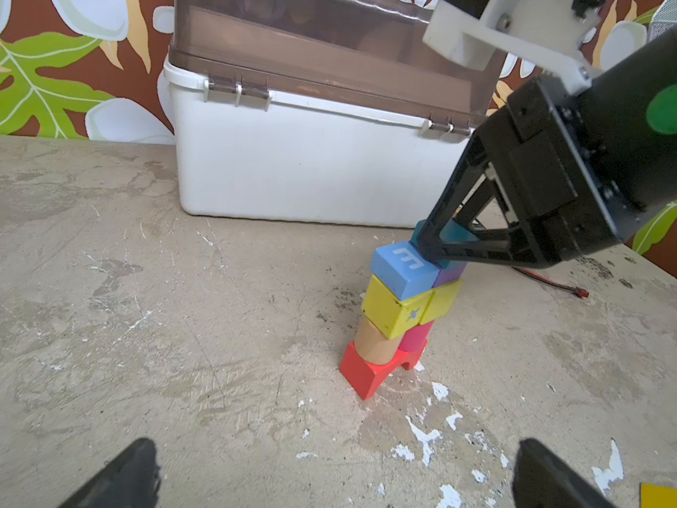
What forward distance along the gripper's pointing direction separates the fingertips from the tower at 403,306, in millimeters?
Approximately 117 millimeters
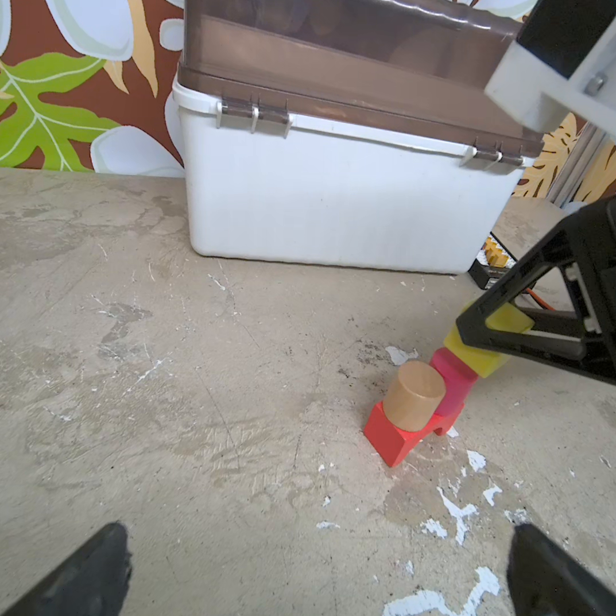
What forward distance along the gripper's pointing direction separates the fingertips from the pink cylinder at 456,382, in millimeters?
Approximately 133 millimeters
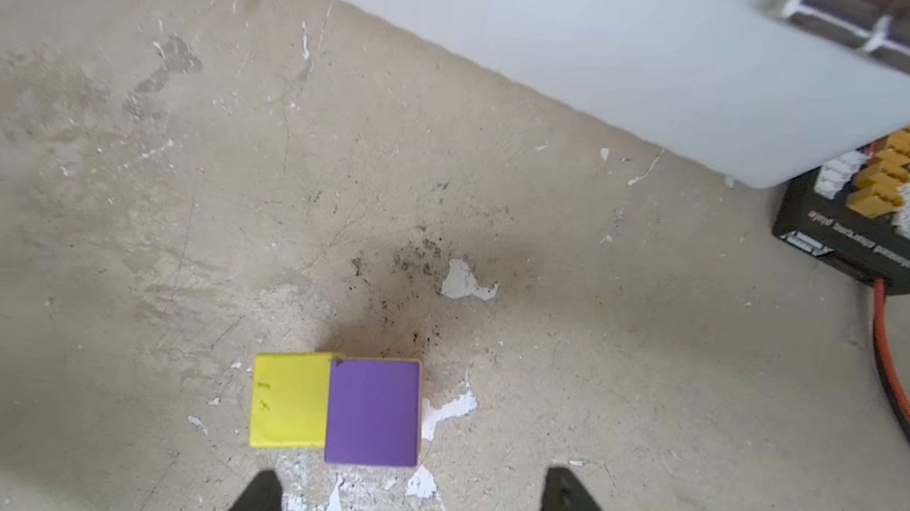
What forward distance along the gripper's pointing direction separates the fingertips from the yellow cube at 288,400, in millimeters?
Approximately 64 millimeters
